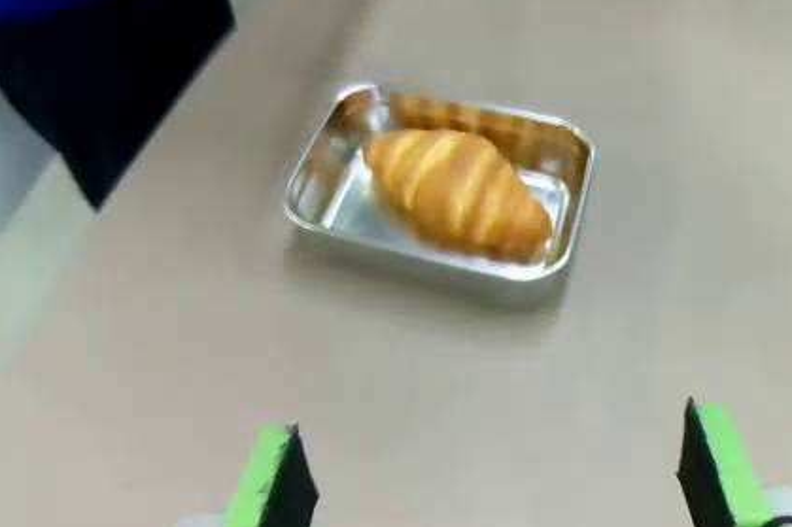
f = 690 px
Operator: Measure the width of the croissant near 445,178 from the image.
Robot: 7.4 cm
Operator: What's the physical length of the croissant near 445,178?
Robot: 12.8 cm
